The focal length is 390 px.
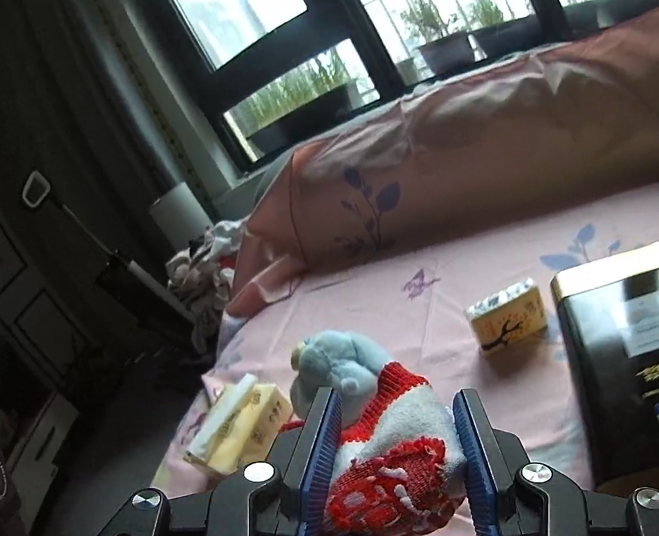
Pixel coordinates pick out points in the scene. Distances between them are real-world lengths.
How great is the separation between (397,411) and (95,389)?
94.66 inches

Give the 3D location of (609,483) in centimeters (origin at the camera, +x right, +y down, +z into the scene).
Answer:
(10.7, 8.4, 10.6)

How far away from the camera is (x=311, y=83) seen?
1.300 metres

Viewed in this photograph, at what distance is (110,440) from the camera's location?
1.557 meters

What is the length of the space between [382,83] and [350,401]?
1.103 meters

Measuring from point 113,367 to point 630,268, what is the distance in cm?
253.8

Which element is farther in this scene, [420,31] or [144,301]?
[144,301]

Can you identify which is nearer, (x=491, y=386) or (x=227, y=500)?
(x=227, y=500)

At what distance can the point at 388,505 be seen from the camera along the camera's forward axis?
0.083 metres

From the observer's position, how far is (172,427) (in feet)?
4.468

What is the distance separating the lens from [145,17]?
115.5cm

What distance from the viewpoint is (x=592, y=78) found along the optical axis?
1.419 ft

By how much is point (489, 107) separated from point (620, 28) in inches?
10.59

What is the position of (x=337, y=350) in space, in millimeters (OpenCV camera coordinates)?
(7, 80, 373)

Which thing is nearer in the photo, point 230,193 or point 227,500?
point 227,500

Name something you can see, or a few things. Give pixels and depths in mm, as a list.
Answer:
- black tin (652,365): 128 mm
- red-and-white knitted sock (400,461): 89 mm

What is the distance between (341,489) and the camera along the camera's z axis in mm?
90

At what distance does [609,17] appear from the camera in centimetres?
80.8
